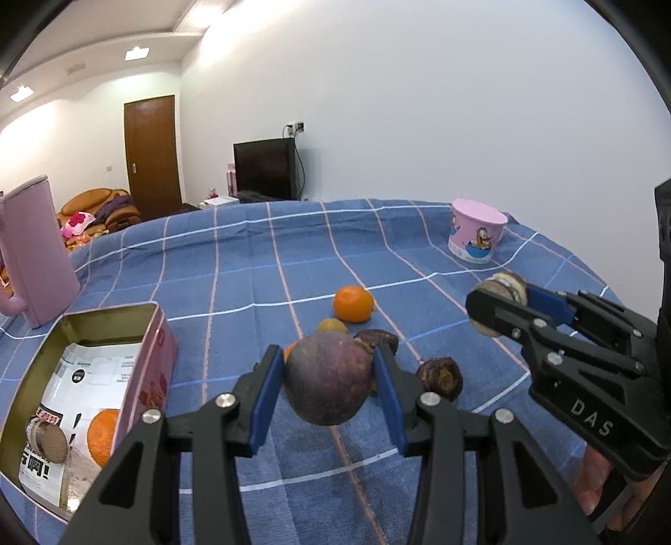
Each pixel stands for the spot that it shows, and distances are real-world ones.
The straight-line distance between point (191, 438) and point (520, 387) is 0.238 metres.
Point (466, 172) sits 0.896 metres from the camera.
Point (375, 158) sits 1.209 metres from the camera.
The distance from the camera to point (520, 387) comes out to 0.164 metres.
